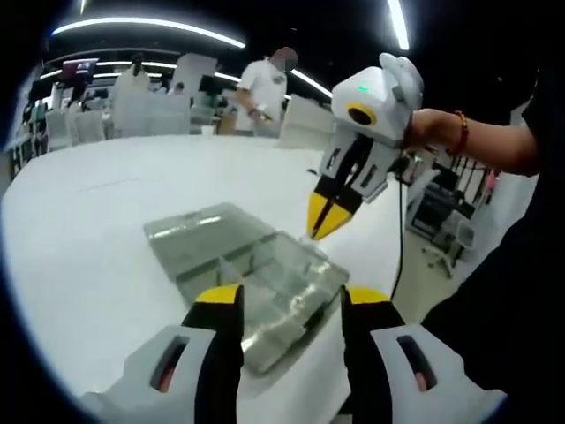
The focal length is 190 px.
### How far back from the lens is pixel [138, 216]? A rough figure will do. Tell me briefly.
The range from the camera to pixel [138, 216] is 251 millimeters.

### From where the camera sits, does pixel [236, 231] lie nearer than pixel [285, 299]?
Nope

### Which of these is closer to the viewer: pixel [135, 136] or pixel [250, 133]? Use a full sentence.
When pixel [135, 136] and pixel [250, 133] are compared by distance to the camera, the closer is pixel [135, 136].

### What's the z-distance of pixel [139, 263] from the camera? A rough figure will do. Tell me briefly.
The z-distance from the camera to pixel [139, 263] is 179 millimeters.

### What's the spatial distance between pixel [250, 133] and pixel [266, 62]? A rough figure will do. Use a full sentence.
Pixel [266, 62] lies at a distance from pixel [250, 133] of about 699 millimeters.

